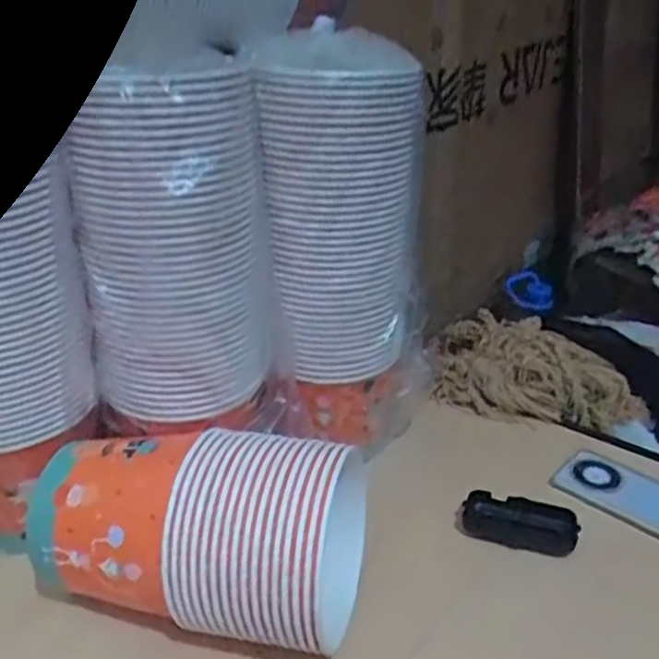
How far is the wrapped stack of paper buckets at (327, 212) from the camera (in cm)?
71.5
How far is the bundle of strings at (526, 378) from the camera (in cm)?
95.4
